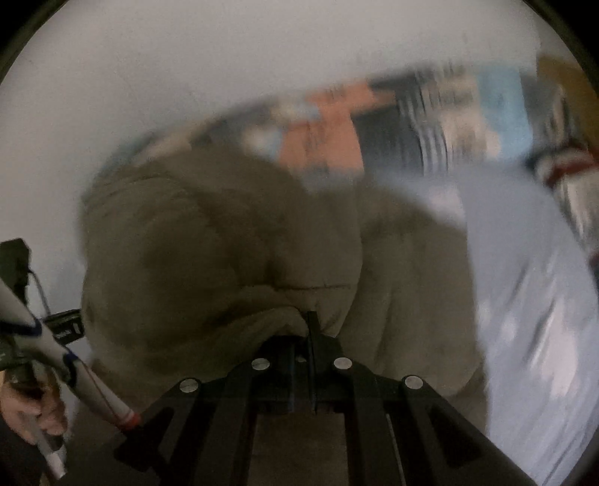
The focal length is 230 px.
Of pixel (403,152) and pixel (317,143), the camera is closer to pixel (403,152).
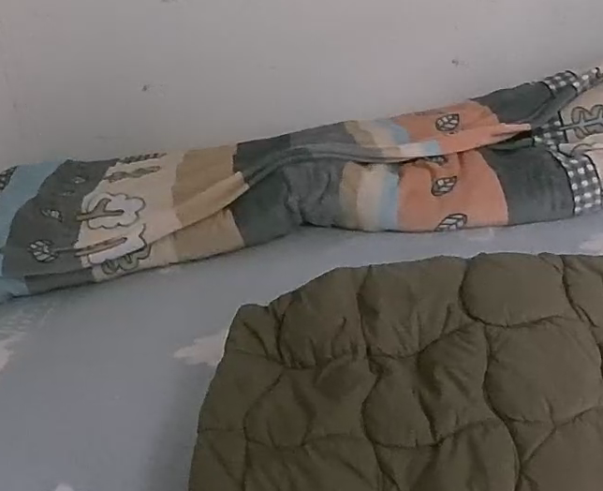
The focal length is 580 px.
Of pixel (72,19) and pixel (588,458), the camera is closer to pixel (588,458).
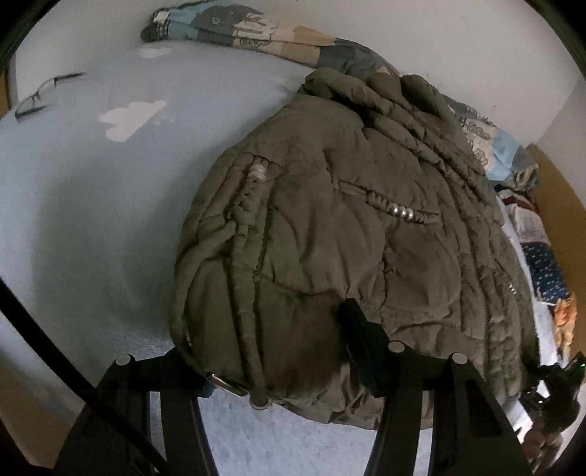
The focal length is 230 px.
Of pixel (225,222) and pixel (159,131), the camera is closer to pixel (225,222).
